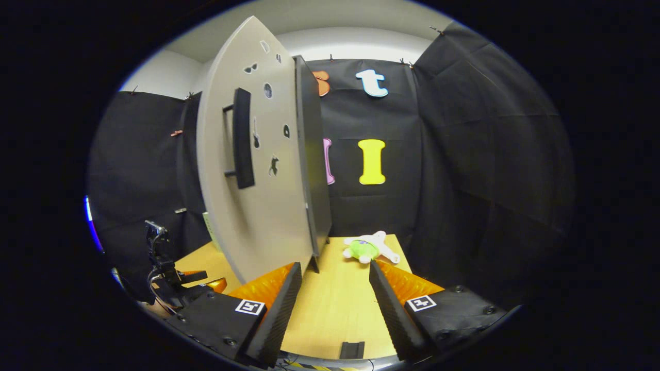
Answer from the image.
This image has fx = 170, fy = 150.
Depth to the spot at (x=389, y=247), please. Reply in plain English.
73.5 cm, roughly.
Depth to the table seen at (x=334, y=308), please. Reply in plain English.
40.4 cm, roughly.
Depth to the spot at (x=412, y=176), please. Reply in plain English.
95.0 cm, roughly.
Depth to the spot at (x=370, y=153), please. Reply in plain English.
92.7 cm, roughly.
Depth to the spot at (x=446, y=185), please. Reply in plain English.
73.6 cm, roughly.
Depth to the spot at (x=322, y=149), please. Reply in plain English.
67.7 cm, roughly.
Depth estimate for the spot at (x=406, y=85), please. Reply in plain English.
Roughly 81.0 cm from the viewpoint.
Work out how far the spot at (x=377, y=184) is from the camera's viewpoint. Reply in plain English.
That's 96.9 cm.
